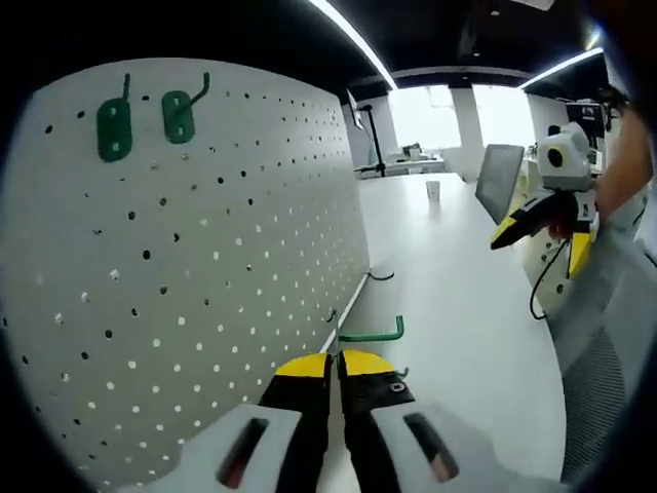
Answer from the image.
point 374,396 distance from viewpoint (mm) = 61
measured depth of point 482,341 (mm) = 231
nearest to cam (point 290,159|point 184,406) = point 184,406
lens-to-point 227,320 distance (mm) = 156
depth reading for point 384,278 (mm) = 436
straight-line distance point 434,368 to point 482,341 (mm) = 85
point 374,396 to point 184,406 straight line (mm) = 151
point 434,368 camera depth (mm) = 225
